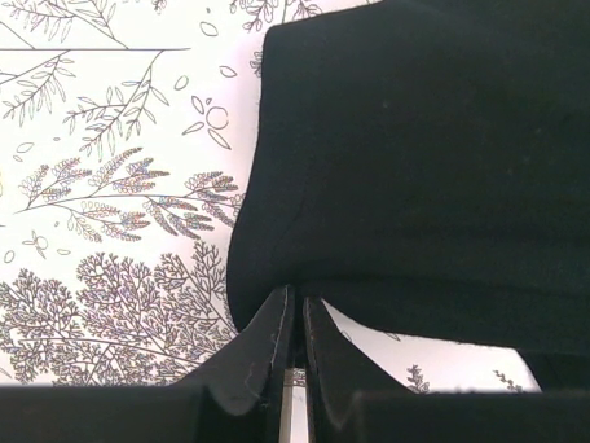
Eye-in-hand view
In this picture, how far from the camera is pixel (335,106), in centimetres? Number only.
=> 16.6
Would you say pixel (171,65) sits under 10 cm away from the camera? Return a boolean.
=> false
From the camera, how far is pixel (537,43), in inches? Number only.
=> 5.9
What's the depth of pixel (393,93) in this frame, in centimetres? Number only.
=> 16.0
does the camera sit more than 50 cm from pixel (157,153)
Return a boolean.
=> false
